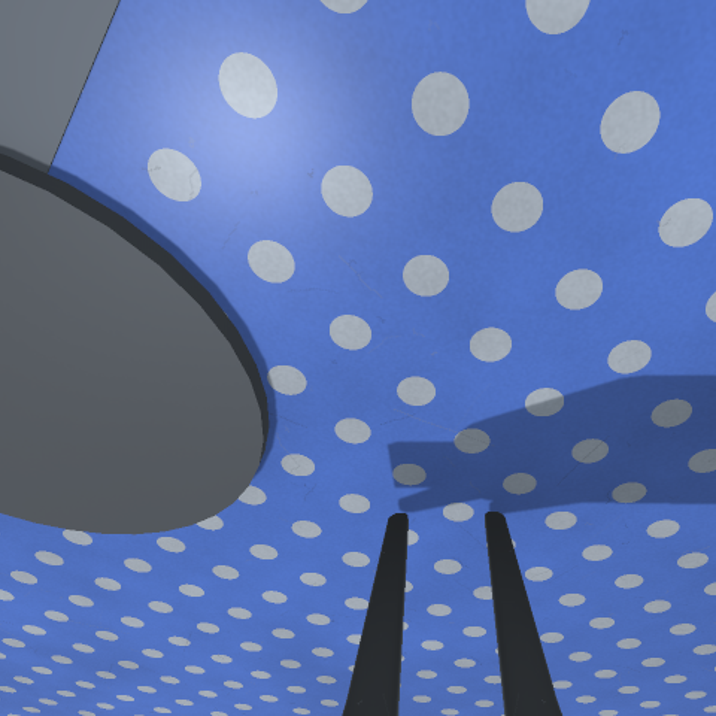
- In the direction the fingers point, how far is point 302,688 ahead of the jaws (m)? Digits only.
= 0.013
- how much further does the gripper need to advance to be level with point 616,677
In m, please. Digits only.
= 0.007
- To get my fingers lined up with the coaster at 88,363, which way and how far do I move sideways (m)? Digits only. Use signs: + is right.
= -0.065
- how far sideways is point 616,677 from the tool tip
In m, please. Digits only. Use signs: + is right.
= 0.063
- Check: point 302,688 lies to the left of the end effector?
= yep
